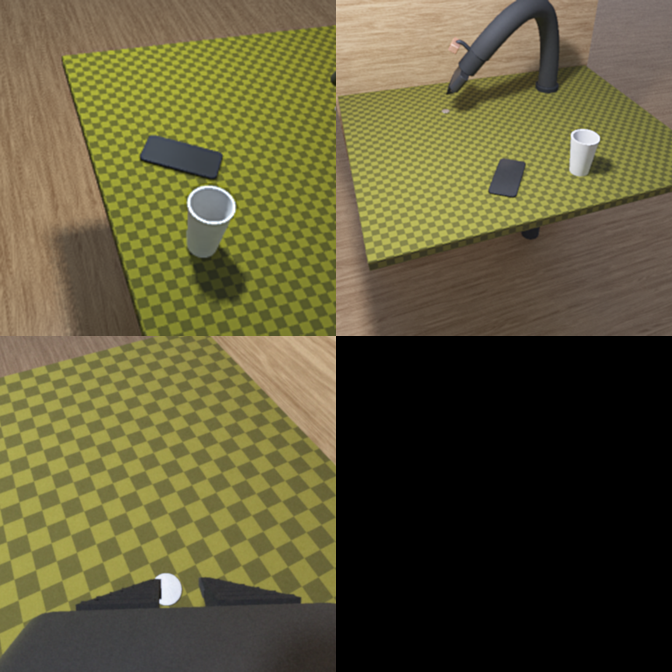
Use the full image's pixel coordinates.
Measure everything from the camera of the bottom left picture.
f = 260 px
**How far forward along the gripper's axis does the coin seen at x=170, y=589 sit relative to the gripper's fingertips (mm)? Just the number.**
58

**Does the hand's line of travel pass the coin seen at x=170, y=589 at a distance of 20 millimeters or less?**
no

